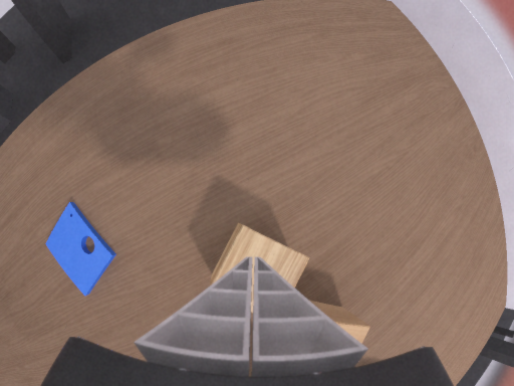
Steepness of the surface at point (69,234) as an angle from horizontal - 0°
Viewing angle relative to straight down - 11°
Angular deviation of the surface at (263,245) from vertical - 90°
